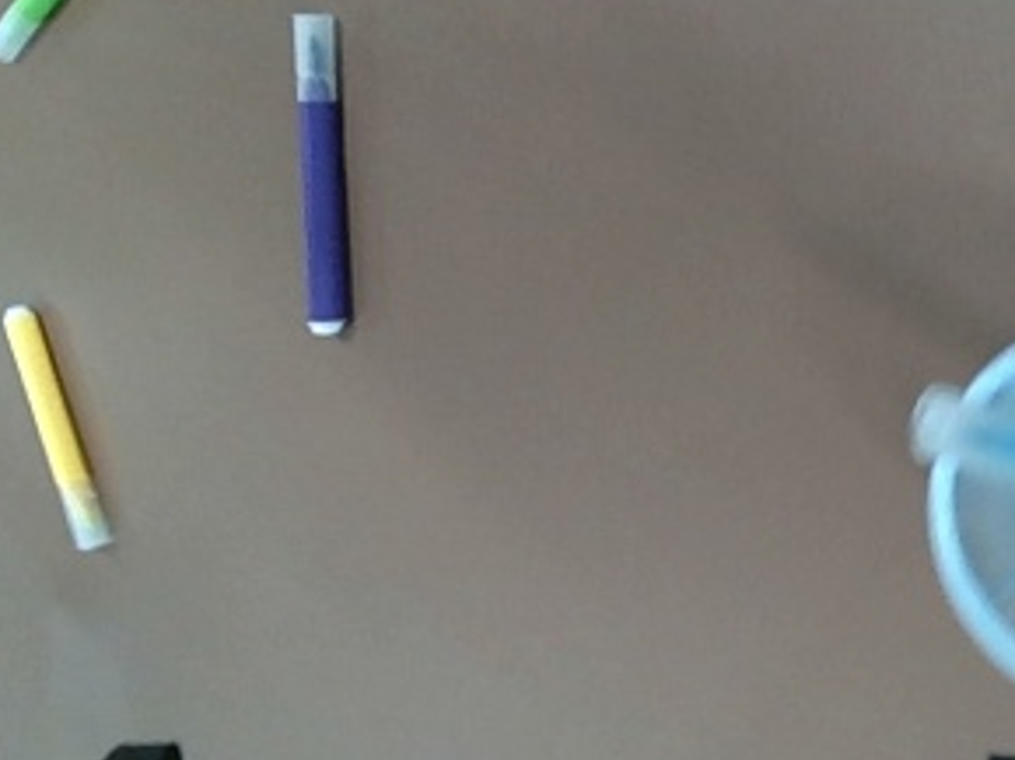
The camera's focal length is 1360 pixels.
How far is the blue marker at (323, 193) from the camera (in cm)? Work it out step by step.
True size: about 13.1 cm
Opposite edges: (316, 14), (330, 333)
Apparent size = sqrt((330 - 316)^2 + (333 - 14)^2) = 319 px
Distance = focal length * true size / apparent size = 1360 * 13.1 / 319 = 55.8 cm
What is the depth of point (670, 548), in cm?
49.1
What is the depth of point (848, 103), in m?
0.427
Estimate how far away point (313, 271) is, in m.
0.562
